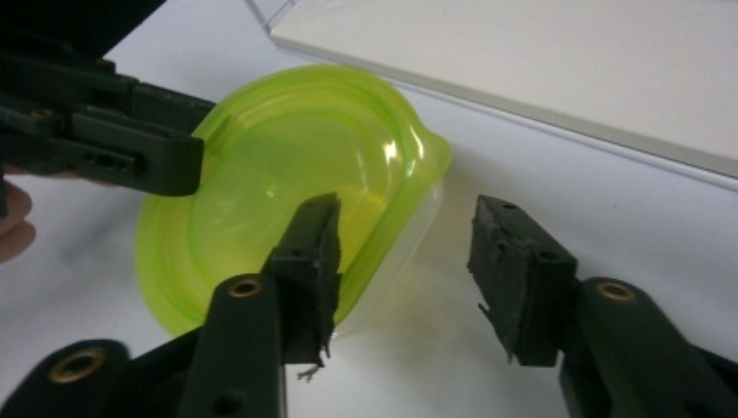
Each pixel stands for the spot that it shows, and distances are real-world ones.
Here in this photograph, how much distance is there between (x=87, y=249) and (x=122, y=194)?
0.041 metres

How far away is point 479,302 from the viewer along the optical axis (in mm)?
144

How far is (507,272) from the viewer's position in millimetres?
82

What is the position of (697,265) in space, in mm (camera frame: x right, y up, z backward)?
(111, -19, -126)

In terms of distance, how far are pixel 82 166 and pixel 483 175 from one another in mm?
150

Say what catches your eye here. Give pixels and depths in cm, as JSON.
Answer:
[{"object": "lid", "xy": [288, 164], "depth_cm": 12.6}]

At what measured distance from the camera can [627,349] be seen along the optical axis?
0.055 meters

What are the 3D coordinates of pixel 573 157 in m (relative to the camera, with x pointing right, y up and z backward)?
(0.087, 0.022, -0.160)

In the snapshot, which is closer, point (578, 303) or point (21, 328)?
point (578, 303)

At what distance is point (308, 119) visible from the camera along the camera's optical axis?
0.424 feet

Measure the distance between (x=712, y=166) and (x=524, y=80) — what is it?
0.077m

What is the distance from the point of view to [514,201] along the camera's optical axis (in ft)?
0.523

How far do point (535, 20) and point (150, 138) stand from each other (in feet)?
0.595

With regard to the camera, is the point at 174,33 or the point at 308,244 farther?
the point at 174,33

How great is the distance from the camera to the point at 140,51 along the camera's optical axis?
356mm

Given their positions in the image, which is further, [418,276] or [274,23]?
[274,23]

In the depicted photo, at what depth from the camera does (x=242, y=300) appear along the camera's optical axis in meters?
0.065

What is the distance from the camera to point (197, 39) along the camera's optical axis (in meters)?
0.329
